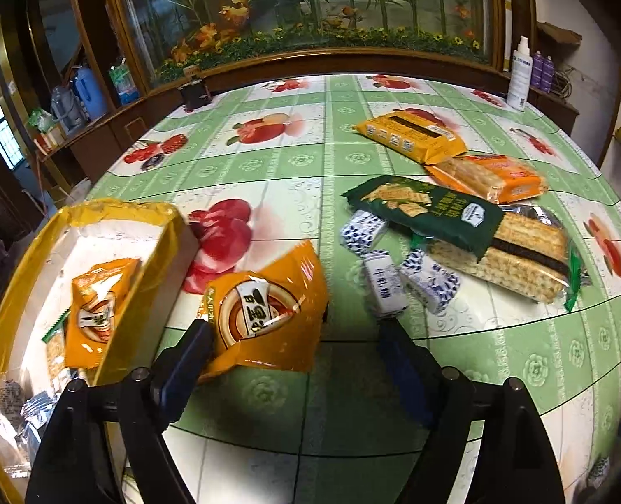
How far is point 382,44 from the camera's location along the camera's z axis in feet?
2.618

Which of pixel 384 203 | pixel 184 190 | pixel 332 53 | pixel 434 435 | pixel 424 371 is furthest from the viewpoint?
pixel 332 53

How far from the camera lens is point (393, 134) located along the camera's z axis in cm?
20.6

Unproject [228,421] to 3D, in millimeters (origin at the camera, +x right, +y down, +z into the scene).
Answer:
(-38, 81, 97)

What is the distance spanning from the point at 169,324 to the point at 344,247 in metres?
0.118

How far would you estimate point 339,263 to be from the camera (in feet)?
0.486

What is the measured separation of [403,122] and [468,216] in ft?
0.515

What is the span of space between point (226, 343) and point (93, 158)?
1588mm

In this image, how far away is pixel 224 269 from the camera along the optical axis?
6.08 inches

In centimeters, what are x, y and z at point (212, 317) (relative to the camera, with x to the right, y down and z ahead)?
(-4.4, 3.0, 10.6)

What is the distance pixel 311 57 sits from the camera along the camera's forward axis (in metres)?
0.839

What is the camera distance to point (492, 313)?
4.52 inches

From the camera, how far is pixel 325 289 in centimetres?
11.8

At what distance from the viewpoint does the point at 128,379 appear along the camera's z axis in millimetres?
61

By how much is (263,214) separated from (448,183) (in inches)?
5.57

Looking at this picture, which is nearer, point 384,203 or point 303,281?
point 303,281

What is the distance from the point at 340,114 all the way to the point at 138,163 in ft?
0.933

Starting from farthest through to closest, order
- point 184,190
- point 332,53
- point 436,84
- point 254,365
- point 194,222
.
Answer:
point 332,53
point 436,84
point 184,190
point 194,222
point 254,365

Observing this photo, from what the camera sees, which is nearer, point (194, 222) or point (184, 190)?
point (194, 222)

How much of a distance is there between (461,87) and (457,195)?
18.14 inches

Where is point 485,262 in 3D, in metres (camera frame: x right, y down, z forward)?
(0.093, 0.006, 0.112)

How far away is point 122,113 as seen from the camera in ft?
2.860

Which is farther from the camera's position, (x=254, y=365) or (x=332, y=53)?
(x=332, y=53)
